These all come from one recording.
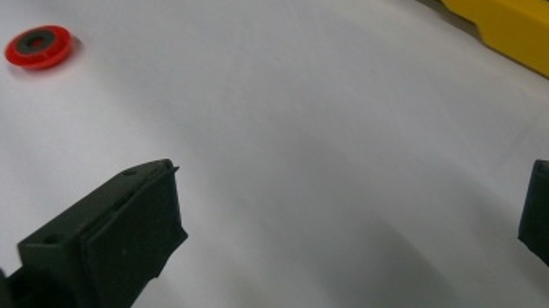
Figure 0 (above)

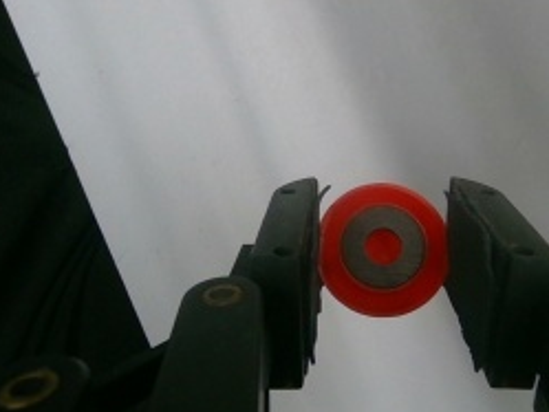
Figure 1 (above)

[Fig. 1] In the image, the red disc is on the right.
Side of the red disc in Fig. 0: left.
